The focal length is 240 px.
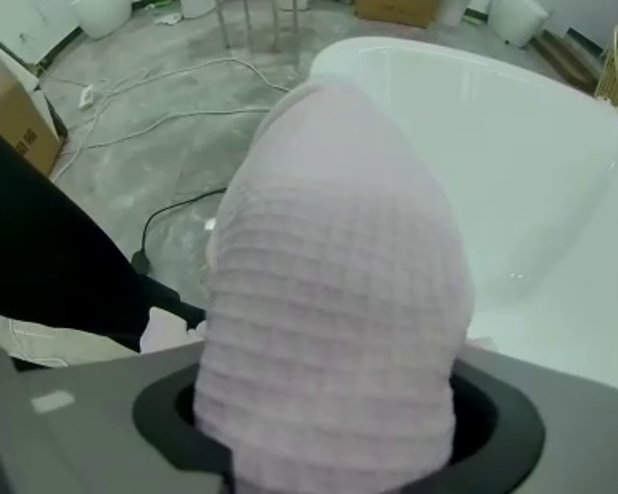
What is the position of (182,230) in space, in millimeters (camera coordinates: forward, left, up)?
(805, 438, 48)

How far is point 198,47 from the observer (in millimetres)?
1128

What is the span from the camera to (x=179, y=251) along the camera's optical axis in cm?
78.5

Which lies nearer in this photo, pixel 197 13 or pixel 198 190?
pixel 198 190

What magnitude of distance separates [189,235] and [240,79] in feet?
2.69

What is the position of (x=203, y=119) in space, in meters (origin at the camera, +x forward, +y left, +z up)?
(0.948, 0.476, 0.542)

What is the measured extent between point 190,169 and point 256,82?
556 mm

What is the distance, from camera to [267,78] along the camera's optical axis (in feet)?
3.40

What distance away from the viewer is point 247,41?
1148 mm

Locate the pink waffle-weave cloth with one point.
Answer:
[333,275]

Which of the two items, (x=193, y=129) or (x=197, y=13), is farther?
(x=197, y=13)

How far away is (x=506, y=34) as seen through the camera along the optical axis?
132.7 centimetres

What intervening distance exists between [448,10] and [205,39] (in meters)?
1.91

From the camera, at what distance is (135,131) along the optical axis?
0.93 metres

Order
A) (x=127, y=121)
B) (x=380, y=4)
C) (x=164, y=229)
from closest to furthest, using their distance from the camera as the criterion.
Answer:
(x=164, y=229) < (x=127, y=121) < (x=380, y=4)

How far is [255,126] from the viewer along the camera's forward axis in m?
0.94

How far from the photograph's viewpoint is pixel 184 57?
109.6 centimetres

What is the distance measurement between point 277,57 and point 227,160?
0.74 meters
